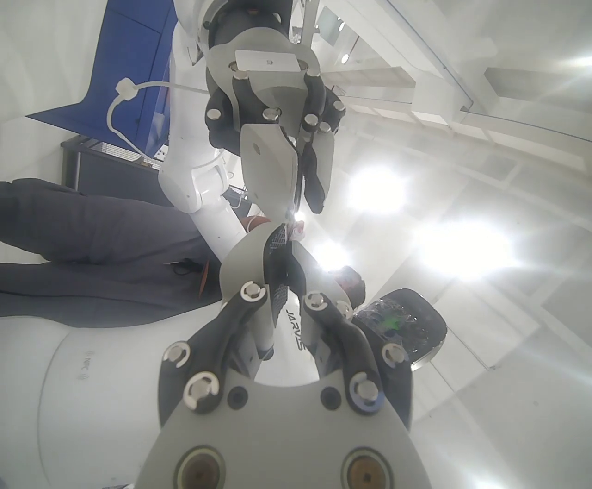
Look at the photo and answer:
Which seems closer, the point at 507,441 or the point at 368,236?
the point at 507,441

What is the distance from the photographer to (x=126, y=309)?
557 mm

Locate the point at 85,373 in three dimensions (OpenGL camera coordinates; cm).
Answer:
(-24.2, -15.5, -24.6)

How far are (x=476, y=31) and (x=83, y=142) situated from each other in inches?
231.07

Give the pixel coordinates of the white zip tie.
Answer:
(125, 88)

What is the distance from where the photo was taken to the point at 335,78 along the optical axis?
21.095 ft

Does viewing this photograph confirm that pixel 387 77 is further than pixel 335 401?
Yes

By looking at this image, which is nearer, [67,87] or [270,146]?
[270,146]

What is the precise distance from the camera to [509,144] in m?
3.873

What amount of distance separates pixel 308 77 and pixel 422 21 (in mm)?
5283

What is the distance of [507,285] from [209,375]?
18.122 ft

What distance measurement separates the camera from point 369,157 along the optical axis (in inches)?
238.80

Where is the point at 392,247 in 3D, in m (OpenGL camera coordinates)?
(2.566, -0.074, -5.362)

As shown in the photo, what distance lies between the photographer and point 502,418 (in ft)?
10.191

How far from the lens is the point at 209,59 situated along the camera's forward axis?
0.129 metres

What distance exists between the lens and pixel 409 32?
3.412 m

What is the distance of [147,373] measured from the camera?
271mm

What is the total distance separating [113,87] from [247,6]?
604 mm
